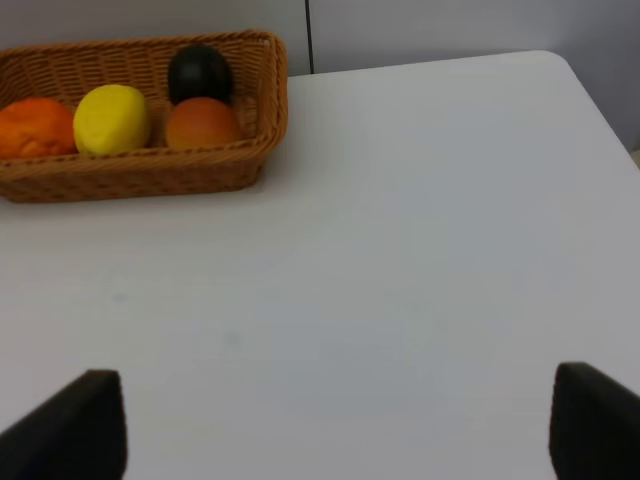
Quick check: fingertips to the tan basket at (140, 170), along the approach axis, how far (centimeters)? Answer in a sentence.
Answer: Projected onto the approach axis, the distance from the fingertips to the tan basket at (140, 170) comes to 37.6 centimeters.
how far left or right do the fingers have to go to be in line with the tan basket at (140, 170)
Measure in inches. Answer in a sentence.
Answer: Measured sideways from the fingers, the position of the tan basket at (140, 170) is 5.3 inches left.
